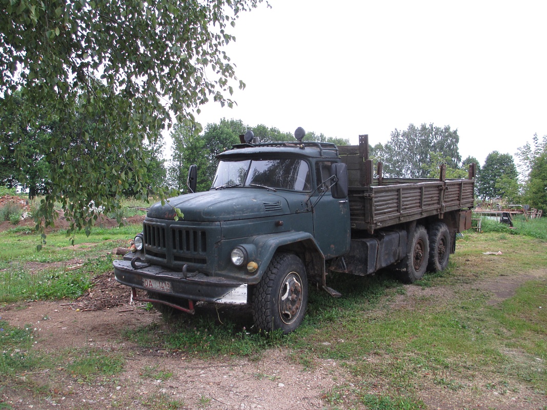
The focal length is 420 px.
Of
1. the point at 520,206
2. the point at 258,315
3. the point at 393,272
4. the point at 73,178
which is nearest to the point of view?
the point at 73,178

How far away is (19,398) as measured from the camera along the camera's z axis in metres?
3.44

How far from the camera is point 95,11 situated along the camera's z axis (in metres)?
3.58

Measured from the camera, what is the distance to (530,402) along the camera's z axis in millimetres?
3611

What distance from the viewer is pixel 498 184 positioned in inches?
1163

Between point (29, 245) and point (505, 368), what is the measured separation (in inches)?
520

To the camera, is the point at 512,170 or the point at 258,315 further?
the point at 512,170

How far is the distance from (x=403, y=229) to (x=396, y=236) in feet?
1.87

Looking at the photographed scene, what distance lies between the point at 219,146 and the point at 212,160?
15.8 feet

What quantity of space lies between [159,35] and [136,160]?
122 cm

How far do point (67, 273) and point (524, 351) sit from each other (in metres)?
7.51

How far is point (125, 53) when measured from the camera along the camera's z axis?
3.94m

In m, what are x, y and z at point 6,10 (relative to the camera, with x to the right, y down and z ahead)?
(-2.07, -1.51, 3.27)

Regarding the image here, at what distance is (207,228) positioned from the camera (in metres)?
4.61

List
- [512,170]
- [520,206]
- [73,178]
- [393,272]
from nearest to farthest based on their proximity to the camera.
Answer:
[73,178]
[393,272]
[520,206]
[512,170]

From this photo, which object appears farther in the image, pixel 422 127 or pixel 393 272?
pixel 422 127

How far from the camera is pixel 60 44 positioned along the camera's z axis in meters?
3.76

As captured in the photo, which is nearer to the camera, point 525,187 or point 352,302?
point 352,302

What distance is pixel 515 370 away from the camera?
421 cm

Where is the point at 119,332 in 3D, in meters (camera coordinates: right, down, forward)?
(-1.90, 1.57, 5.20)

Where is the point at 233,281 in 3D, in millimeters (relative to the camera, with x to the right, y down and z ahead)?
(-422, 803, 4438)

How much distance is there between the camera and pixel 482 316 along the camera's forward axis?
602 centimetres

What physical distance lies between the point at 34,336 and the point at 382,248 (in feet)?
16.8
